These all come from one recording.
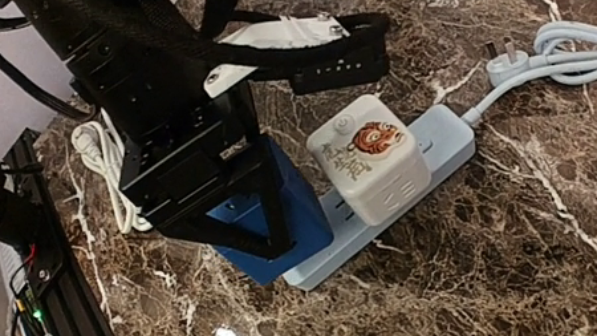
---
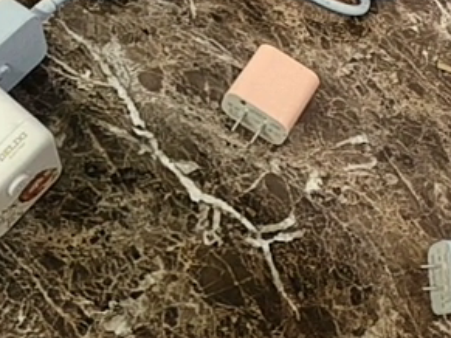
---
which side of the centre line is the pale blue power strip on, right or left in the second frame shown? left
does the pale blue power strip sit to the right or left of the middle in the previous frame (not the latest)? right
